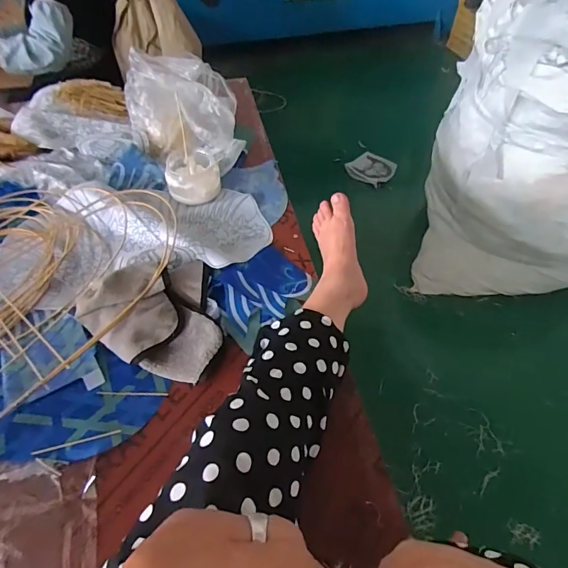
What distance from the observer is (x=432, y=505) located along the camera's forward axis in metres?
1.16

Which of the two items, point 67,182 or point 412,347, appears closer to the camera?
point 67,182

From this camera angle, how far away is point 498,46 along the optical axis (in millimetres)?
1110

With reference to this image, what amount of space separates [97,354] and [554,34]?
1277 millimetres

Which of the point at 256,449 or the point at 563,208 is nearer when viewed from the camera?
the point at 256,449

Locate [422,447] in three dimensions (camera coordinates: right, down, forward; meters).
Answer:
(0.412, 0.486, 1.248)

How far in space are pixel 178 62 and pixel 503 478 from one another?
1349 mm

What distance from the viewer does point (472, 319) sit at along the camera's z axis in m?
1.66

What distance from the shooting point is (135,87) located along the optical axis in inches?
35.64

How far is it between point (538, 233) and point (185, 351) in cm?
118.2

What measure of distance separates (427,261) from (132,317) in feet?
3.93

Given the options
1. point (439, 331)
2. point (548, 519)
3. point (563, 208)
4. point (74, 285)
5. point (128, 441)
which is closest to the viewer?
point (128, 441)

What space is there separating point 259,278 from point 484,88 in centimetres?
93.0

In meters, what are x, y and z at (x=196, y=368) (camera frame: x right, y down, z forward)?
(-0.134, 0.130, 0.640)

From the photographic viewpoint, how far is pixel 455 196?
1.42m

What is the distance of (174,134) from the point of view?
92.2 centimetres

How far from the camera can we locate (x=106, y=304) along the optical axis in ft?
2.22

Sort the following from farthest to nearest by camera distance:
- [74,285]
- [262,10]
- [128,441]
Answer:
1. [262,10]
2. [74,285]
3. [128,441]

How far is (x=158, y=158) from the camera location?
37.30 inches

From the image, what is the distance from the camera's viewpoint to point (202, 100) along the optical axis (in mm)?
923

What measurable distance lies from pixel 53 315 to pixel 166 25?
1.14 m

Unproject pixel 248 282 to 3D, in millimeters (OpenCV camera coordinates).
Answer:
(-64, -3, 752)

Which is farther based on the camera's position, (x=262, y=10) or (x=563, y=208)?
(x=262, y=10)
